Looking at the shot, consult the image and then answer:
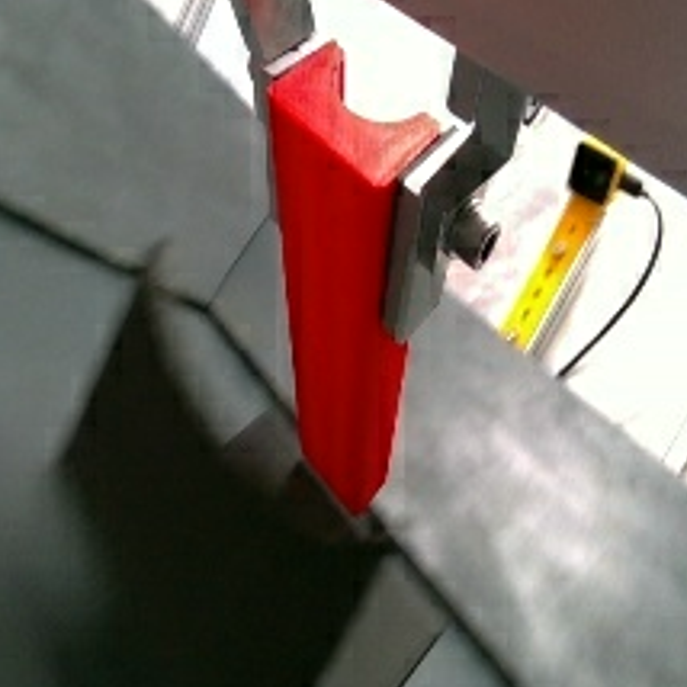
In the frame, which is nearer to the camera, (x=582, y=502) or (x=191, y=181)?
(x=582, y=502)

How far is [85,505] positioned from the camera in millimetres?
171

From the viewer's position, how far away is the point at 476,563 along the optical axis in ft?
1.119

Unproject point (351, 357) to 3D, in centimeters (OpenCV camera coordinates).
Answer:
(0.2, 0.3, 14.9)

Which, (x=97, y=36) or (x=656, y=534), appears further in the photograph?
(x=97, y=36)

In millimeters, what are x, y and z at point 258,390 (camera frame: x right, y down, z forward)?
(-72, 29, 419)

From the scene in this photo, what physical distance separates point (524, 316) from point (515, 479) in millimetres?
187

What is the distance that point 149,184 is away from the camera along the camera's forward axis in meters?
0.433

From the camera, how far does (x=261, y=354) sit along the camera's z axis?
449mm

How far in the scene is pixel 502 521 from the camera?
0.360 m

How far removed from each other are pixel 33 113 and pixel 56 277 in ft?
0.350

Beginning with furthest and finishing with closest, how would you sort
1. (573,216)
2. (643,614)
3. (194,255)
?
(573,216) > (194,255) > (643,614)

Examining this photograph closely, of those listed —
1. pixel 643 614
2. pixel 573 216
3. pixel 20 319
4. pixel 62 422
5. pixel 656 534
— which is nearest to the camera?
pixel 62 422

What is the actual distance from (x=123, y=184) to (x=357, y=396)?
0.329 metres

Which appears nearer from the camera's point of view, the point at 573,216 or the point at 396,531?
the point at 396,531

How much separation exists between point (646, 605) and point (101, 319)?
37.7 cm

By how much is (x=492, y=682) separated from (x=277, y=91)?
11.02 inches

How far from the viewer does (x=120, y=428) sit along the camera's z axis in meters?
0.169

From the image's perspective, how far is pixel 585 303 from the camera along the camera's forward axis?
21.36 inches

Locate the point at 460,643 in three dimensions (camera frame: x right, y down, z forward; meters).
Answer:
(0.072, 0.138, 0.309)

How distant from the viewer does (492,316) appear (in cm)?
59.4

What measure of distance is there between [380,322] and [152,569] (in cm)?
9.1

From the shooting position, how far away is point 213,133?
20.08 inches
